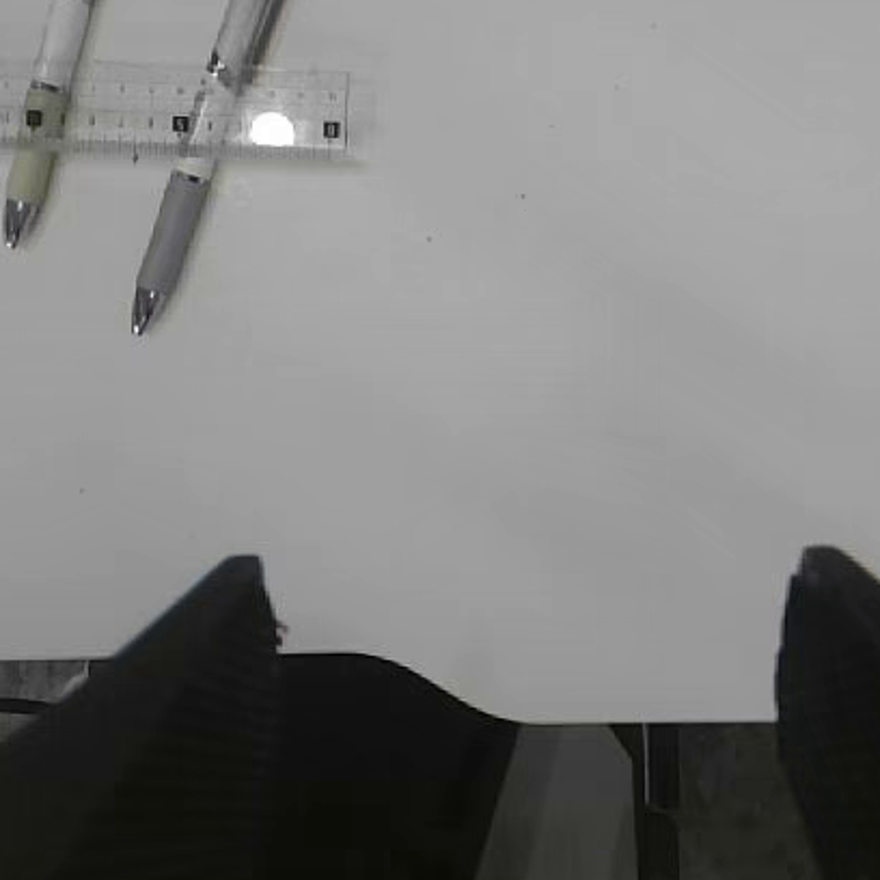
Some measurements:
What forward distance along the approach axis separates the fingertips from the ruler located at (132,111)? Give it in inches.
about 10.0 inches
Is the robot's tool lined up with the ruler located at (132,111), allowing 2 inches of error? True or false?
false
